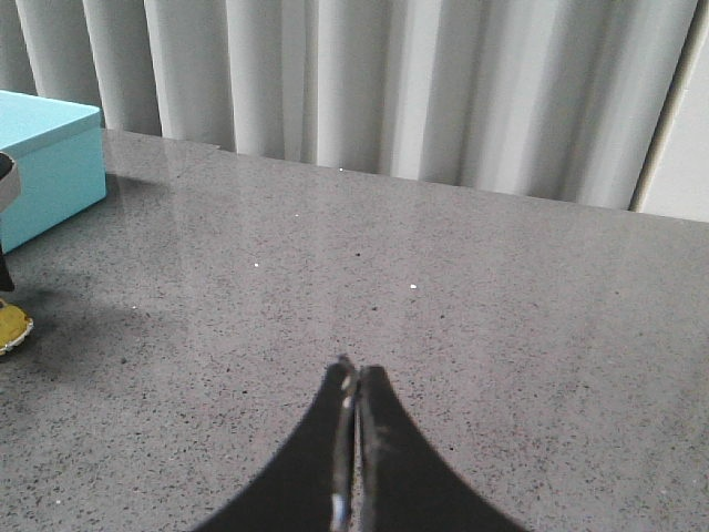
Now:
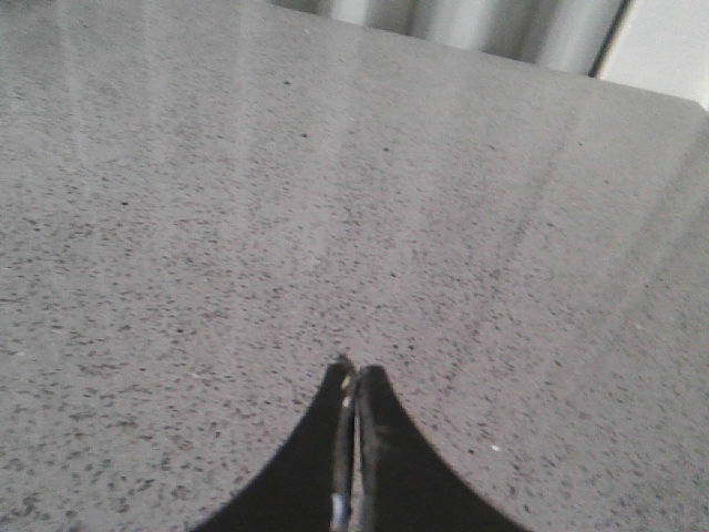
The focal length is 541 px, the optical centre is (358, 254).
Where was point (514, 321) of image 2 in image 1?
[547, 492]
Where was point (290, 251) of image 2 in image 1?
hidden
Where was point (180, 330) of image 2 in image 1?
hidden
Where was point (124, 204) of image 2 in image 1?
[239, 392]
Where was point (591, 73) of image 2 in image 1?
[629, 207]
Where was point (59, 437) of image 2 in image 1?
out of view
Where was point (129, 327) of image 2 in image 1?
hidden
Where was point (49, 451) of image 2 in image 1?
out of view
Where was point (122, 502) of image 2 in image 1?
out of view
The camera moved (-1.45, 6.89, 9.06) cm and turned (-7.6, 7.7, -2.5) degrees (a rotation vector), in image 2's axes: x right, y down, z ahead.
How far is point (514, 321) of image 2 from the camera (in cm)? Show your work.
In image 1: (547, 492)
Lens distortion: small
Corrected for the turn = (547, 492) rotated by (7.6, -7.7, 2.5) degrees = (454, 410)
Shift in y = 410 - 321 = 89 px
Pixels from centre = 410 - 254 = 156 px
Depth = (focal length * move down - pixels from centre * move ahead) / shift = (541 * 6.89 - 156 * 9.06) / 89 = (3727.49 - 1413.36) / 89 = 2314.13 / 89 = 26.0 cm
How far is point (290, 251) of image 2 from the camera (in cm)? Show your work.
In image 1: hidden, so can't triangulate
Depth by eye ≈ 28.3 cm
